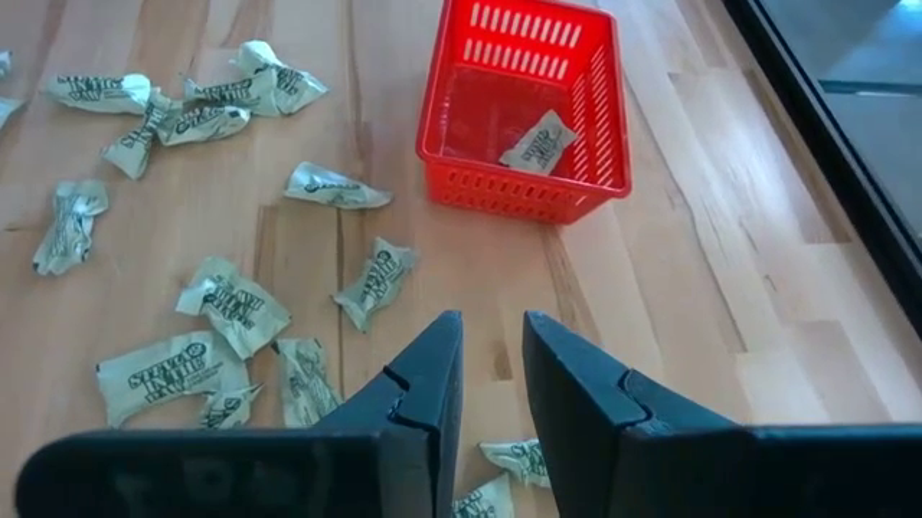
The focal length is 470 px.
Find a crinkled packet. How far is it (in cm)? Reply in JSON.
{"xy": [248, 317], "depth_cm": 23.3}
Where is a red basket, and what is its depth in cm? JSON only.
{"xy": [526, 62], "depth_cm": 33.8}
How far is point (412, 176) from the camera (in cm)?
29.3
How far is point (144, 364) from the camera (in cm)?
21.4
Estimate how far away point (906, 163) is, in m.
1.693
